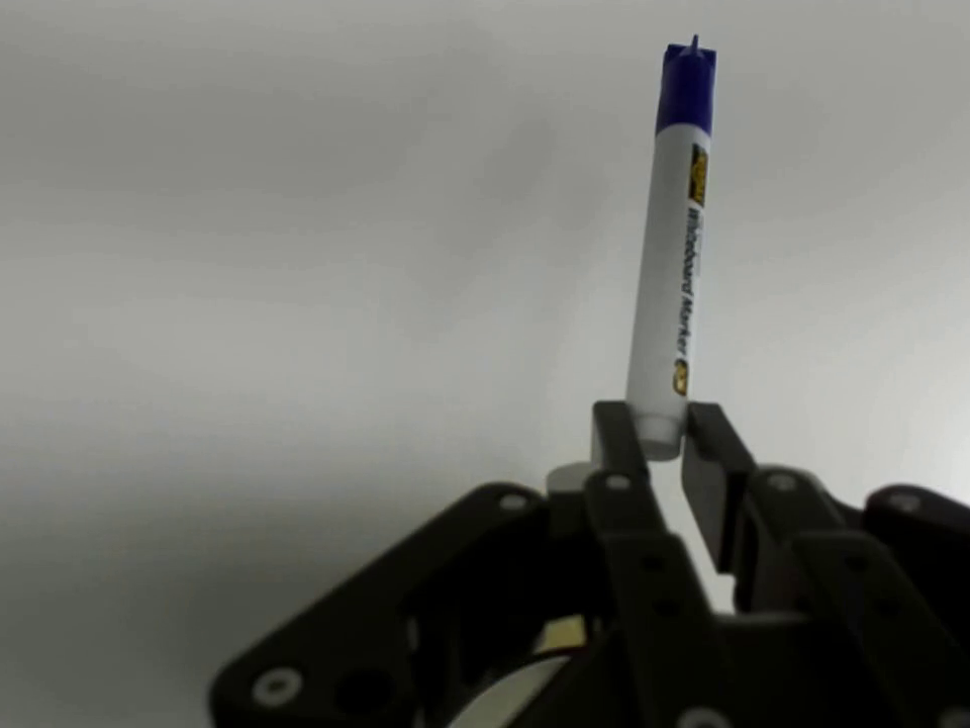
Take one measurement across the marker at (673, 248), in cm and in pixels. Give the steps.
True size ≈ 1.4 cm
Endpoints: (642, 246), (700, 251)
Size in pixels = √((700 − 642)² + (251 − 246)²) = 58 px
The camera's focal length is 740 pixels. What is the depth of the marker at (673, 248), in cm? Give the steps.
Distance = focal length × true size ÷ size in pixels = 740 × 1.4 ÷ 58 = 17.9 cm
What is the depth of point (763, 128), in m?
0.314
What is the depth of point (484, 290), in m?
0.285
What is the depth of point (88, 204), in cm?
24.6
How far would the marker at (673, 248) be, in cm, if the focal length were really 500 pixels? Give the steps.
Distance = focal length × true size ÷ size in pixels = 500 × 1.4 ÷ 58 = 12.1 cm
